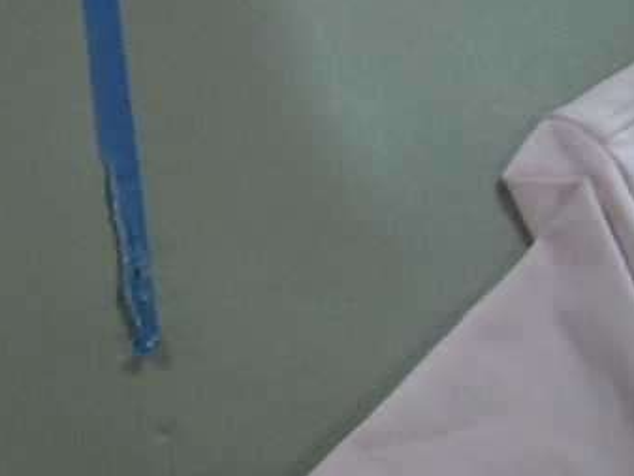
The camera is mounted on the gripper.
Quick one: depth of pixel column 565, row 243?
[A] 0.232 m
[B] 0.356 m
A

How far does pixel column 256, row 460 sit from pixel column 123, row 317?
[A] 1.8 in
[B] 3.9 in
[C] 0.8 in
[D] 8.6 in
A

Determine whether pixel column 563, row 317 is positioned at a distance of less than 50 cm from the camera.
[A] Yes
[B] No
A

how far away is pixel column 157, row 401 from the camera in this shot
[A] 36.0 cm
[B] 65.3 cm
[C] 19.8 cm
C

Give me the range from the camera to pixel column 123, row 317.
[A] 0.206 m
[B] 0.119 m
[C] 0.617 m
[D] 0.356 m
A

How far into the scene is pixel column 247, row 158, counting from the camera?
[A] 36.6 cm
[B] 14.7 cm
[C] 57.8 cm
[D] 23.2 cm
D

